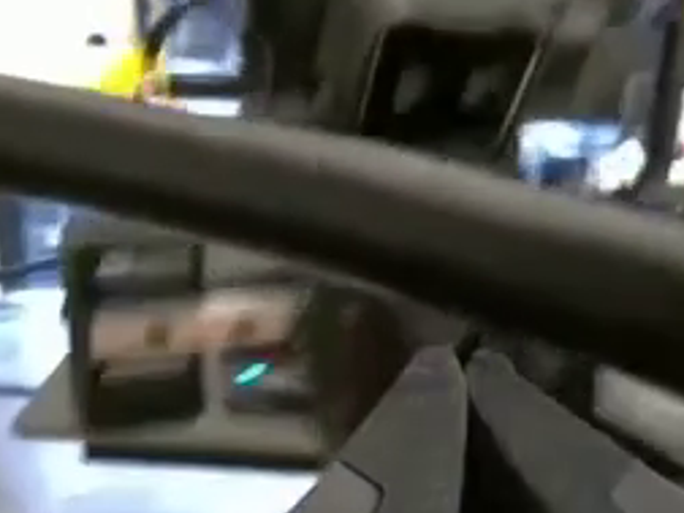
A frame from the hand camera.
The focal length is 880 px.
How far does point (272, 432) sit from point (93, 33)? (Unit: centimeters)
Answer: ~237.4 cm.
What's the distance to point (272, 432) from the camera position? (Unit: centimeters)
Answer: ~86.9 cm.
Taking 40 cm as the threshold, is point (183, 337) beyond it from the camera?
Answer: No.
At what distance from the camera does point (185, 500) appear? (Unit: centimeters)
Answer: ~228.0 cm.
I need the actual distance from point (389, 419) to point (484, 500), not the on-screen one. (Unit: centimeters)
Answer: ~1.3 cm.
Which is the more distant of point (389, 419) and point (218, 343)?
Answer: Point (218, 343).
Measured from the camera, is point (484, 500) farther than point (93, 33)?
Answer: No.
